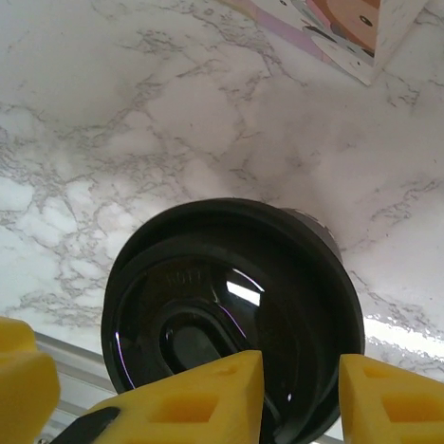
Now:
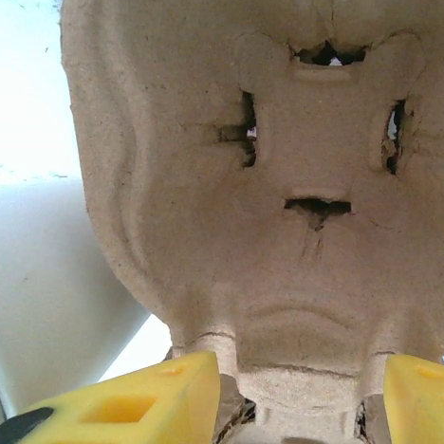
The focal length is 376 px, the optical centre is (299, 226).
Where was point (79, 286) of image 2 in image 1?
out of view
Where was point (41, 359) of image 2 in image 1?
out of view
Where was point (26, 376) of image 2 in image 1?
out of view
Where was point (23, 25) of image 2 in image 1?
out of view
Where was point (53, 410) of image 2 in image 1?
on the gripper
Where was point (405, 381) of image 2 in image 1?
on the gripper
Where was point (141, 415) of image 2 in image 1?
on the gripper
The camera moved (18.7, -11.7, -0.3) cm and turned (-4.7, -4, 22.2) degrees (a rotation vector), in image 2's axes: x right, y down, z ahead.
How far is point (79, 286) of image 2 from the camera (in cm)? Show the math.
Match in image 1: out of view, so can't triangulate
Depth by eye ≈ 9.3 cm
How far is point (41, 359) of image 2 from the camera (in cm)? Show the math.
Match in image 1: out of view, so can't triangulate
Depth by eye ≈ 7.9 cm
